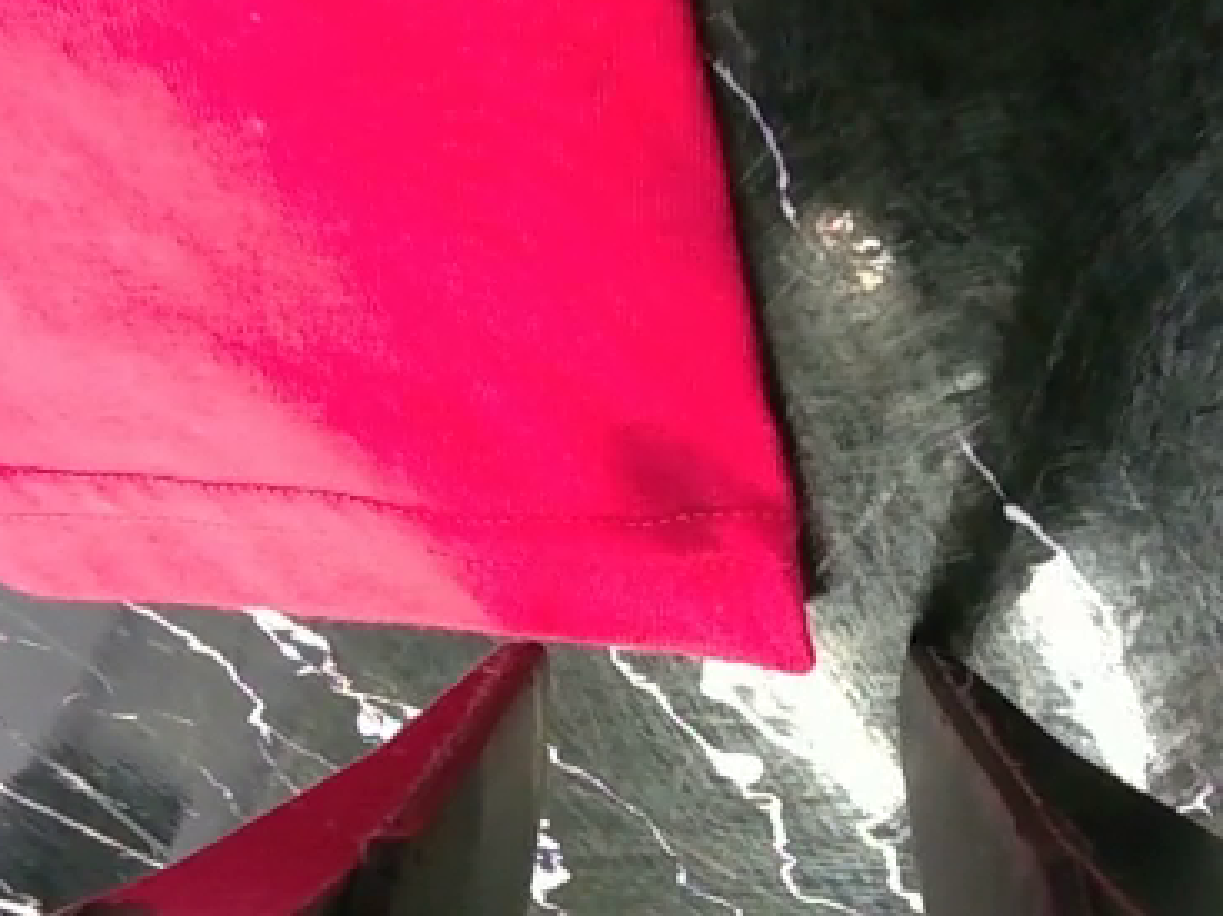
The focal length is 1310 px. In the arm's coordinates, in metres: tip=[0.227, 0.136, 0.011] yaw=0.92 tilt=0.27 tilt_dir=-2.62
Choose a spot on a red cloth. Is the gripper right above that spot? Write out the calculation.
Red cloth: at (194, 198)
Where the gripper would land: (725, 667)
Offset right in the image: about -0.050 m
Offset up in the image: about 0.055 m
Image right, in the arm's axes = (cos(yaw), sin(yaw)) = (cos(0.92), sin(0.92)) = (0.606, 0.796)
Image up, in the arm's axes = (-sin(yaw), cos(yaw)) = (-0.796, 0.606)
Move = offset right * image right + offset up * image up = -0.050 * (0.606, 0.796) + 0.055 * (-0.796, 0.606) = (-0.074, -0.006) m
Goal = tip + move = (0.227, 0.136) + (-0.074, -0.006) = (0.153, 0.130) m
Distance to move = sqrt((-0.074)^2 + (-0.006)^2) = 0.074 m
Lined up (within 0.02 m)? 0.074 >= 0.02, so no
